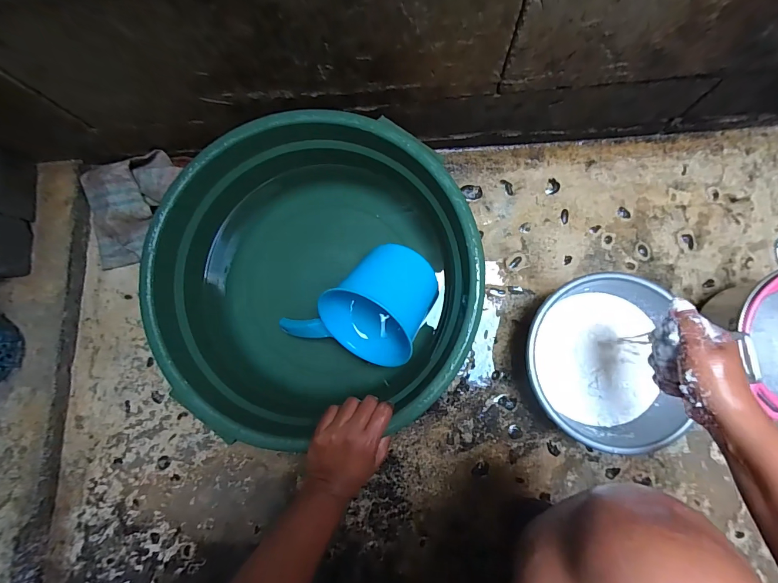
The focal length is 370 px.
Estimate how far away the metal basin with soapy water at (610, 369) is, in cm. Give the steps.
Edge pixels: (608, 272), (608, 453)
Actual size ≈ 27.1 cm
Size in the image = 453 - 272 = 181 px
Depth = focal length * actual size / size in the image = 370 * 27.1 / 181 = 55.4 cm
